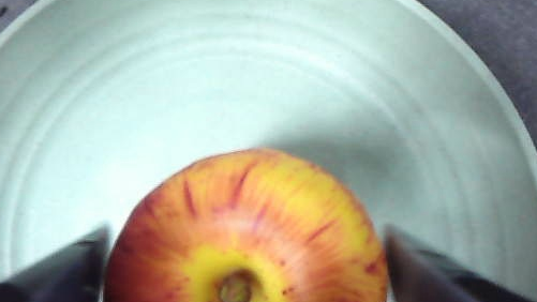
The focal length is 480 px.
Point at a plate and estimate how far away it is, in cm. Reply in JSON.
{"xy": [183, 53], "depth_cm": 17.4}
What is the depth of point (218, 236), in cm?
10.0
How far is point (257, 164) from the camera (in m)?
0.11
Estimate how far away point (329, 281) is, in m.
0.10
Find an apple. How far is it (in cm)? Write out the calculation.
Position in the image: (251, 259)
Opposite edges: (106, 276), (386, 276)
Span in the image = 386 - 106 = 280 px
Actual span ~ 6.0 cm
Distance = focal length * actual span / span in the image = 480 * 6.0 / 280 = 10.3 cm
